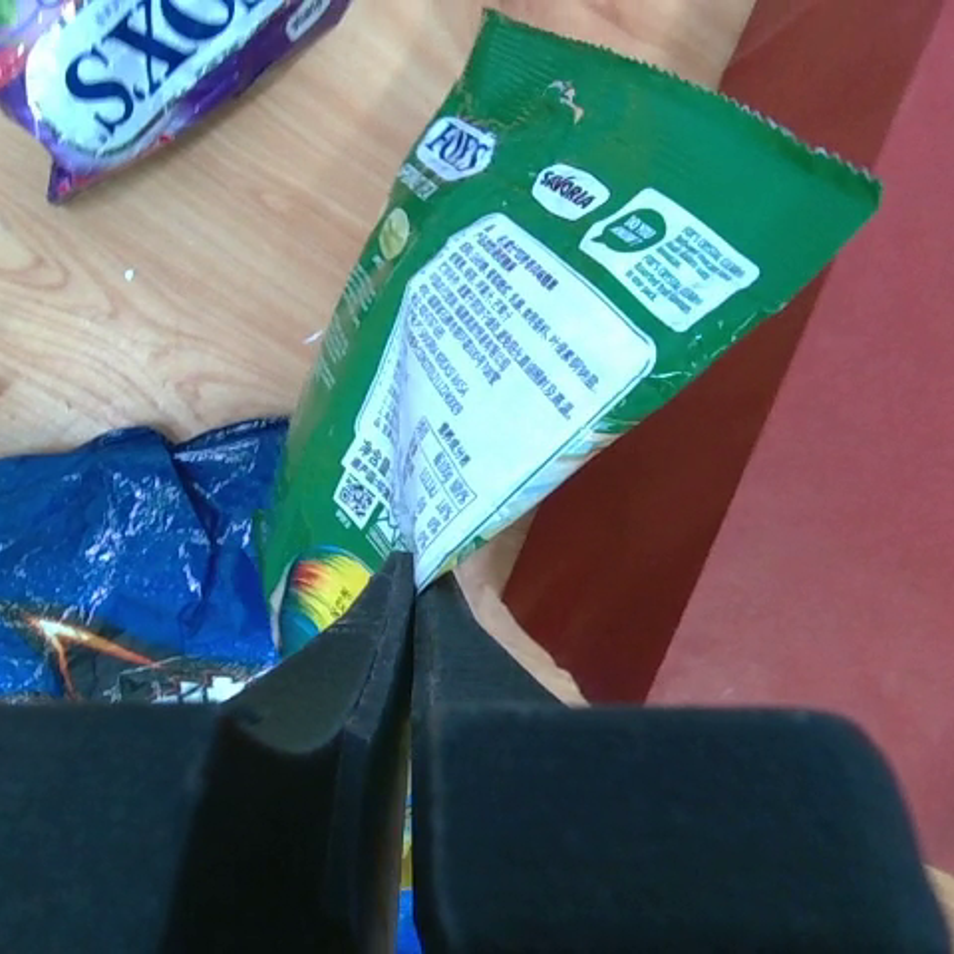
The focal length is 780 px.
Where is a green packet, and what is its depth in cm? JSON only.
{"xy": [597, 219], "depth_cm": 13.1}
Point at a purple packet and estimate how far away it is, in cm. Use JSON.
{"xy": [106, 78], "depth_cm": 22.1}
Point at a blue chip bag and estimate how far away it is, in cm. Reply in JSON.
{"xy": [88, 571], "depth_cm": 25.3}
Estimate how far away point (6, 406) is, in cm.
25.9
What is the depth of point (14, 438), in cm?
26.1
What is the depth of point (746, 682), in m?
0.19
